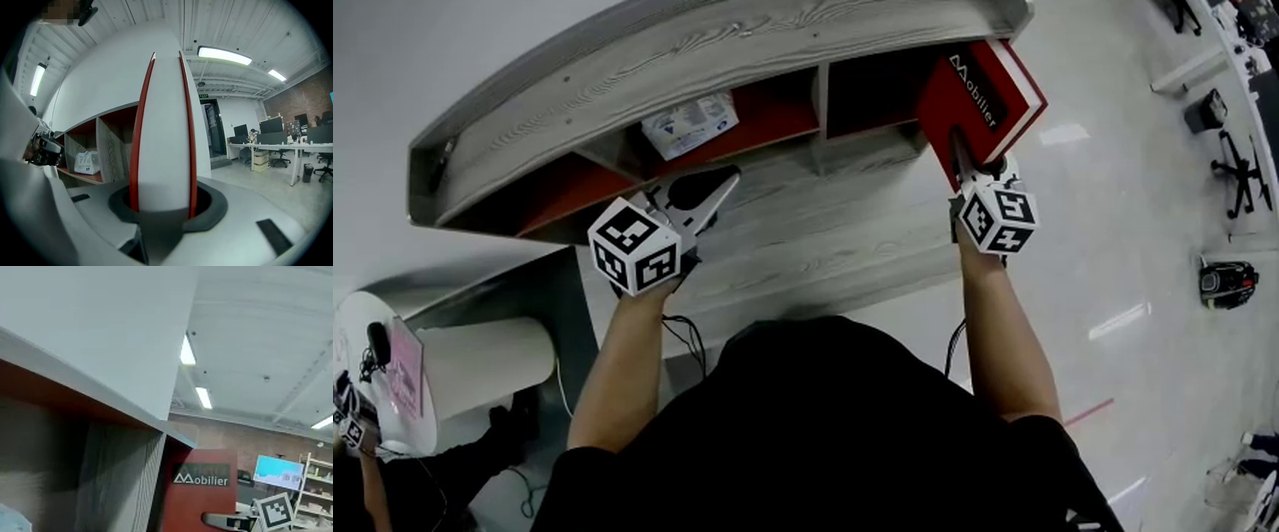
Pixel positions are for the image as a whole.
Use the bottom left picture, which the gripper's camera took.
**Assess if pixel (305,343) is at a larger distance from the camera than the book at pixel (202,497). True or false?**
True

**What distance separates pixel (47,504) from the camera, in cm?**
~20.1 centimetres

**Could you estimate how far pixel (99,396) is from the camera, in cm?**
~12.3 centimetres

